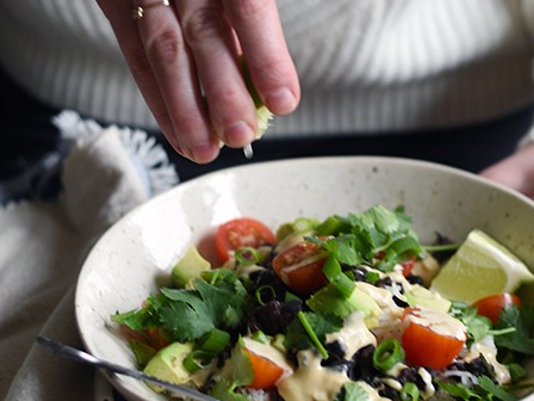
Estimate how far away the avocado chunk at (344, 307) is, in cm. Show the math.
Endpoints: (310, 296), (381, 314)
Physical span ≈ 2.7 cm
Span in pixels = √((381 - 310)² + (314 - 296)²) = 73 px
Focal length ≈ 1440 px
Depth = focal length · physical span / span in pixels = 1440 · 2.7 / 73 = 53.3 cm
